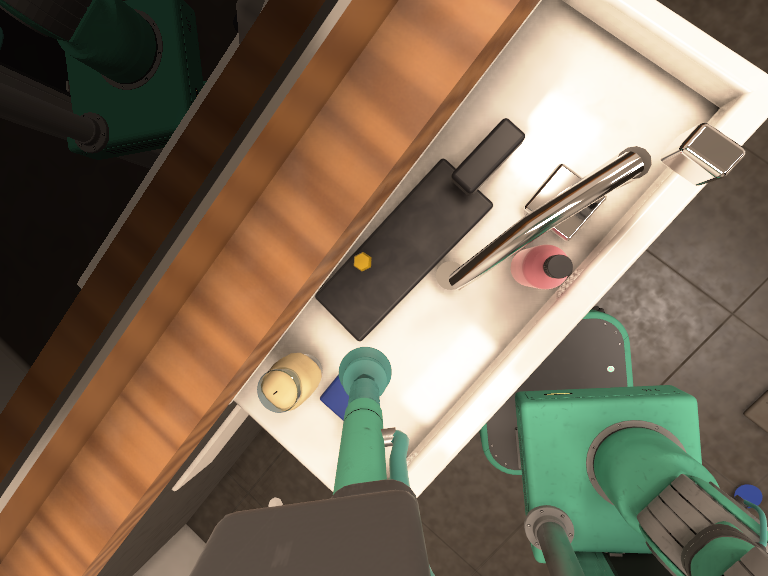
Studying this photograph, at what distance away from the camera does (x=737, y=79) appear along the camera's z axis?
538 millimetres

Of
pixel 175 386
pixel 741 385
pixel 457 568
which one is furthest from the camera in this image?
pixel 457 568

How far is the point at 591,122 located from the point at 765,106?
0.223m

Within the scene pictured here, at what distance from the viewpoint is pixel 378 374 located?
21.0 centimetres

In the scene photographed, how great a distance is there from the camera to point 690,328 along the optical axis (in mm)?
1366

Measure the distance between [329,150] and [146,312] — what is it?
20.4 centimetres

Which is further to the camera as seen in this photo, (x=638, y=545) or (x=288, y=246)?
(x=638, y=545)

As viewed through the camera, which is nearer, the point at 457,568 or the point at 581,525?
the point at 581,525

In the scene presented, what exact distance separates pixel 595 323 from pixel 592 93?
30.90 inches

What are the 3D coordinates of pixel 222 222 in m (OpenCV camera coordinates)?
(-0.135, -0.055, 0.303)

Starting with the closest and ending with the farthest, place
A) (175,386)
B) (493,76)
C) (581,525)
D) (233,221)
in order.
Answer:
(233,221) < (175,386) < (493,76) < (581,525)

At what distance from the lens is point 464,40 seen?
28.7 centimetres

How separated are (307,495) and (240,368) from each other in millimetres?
1606

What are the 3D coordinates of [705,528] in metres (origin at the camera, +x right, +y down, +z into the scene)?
(0.379, 0.284, 0.429)

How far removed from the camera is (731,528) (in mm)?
416

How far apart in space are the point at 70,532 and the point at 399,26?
58.0 cm

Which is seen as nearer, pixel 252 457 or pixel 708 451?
pixel 708 451

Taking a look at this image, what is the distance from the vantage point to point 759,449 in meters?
1.347

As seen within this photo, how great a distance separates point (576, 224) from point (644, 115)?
0.700 ft

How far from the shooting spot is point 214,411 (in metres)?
0.365

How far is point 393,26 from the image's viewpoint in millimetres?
296

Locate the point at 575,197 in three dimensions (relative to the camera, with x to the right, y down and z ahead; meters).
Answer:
(0.206, -0.097, 0.390)

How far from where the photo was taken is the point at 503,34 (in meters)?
0.302
